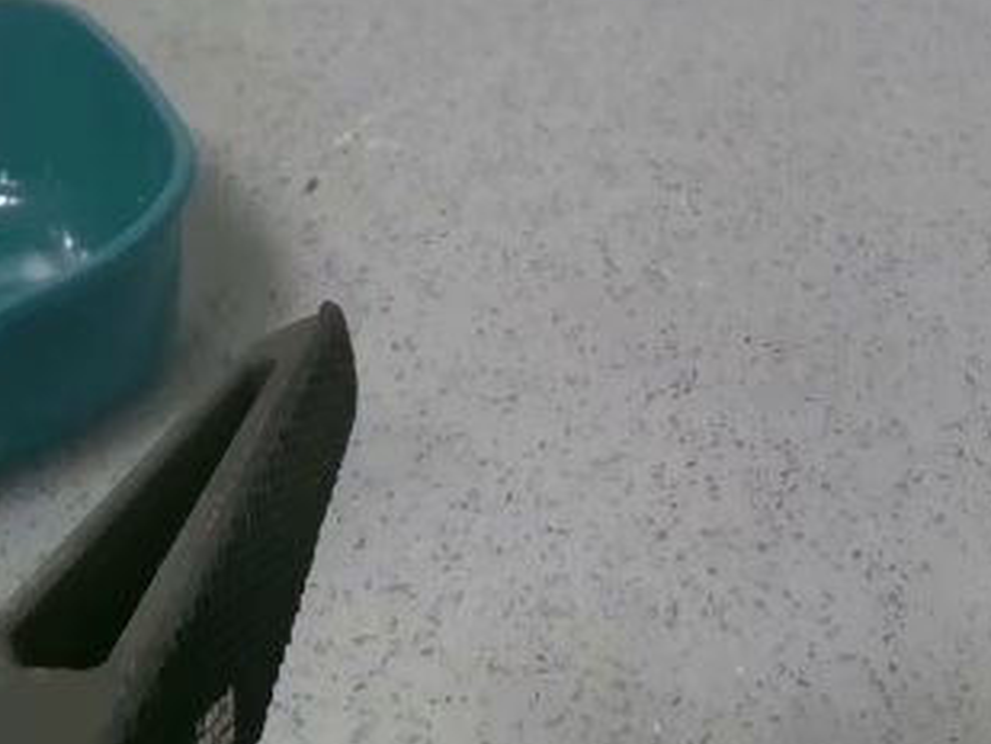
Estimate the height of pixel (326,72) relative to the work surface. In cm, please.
Its height is 0.0 centimeters.
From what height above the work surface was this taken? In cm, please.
It's 25.5 centimeters up.
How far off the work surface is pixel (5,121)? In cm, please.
It's 3.8 centimeters up.
